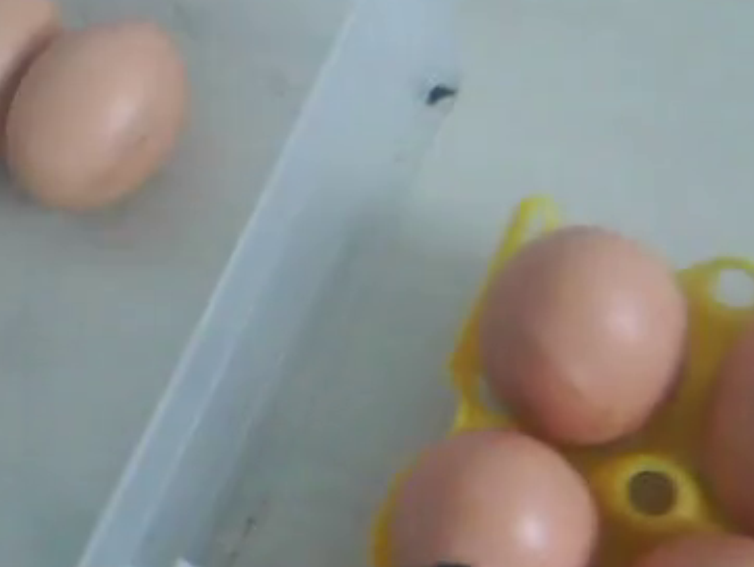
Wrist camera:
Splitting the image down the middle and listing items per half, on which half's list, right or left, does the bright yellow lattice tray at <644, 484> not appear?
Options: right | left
left
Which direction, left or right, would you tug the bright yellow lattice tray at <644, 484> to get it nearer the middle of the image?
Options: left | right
left
